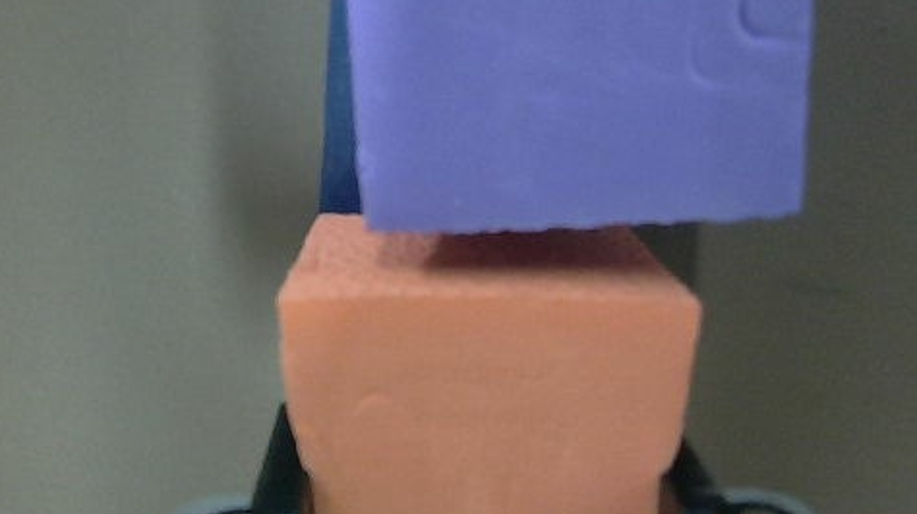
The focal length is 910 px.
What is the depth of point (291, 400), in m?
0.124
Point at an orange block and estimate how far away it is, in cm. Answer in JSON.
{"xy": [484, 385], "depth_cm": 12.2}
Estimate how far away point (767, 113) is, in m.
0.114
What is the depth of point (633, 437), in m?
0.123
